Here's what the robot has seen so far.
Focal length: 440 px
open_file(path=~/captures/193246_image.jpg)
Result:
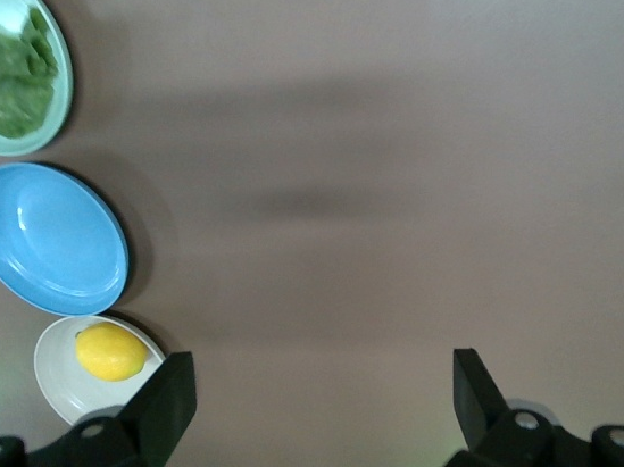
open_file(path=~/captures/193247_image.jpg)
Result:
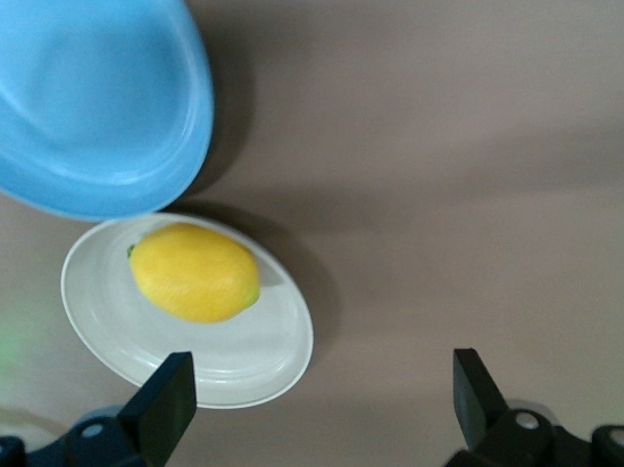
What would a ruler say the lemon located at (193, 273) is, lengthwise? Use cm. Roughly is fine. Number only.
9

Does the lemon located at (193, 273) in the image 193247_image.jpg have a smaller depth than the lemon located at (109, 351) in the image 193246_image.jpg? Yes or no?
yes

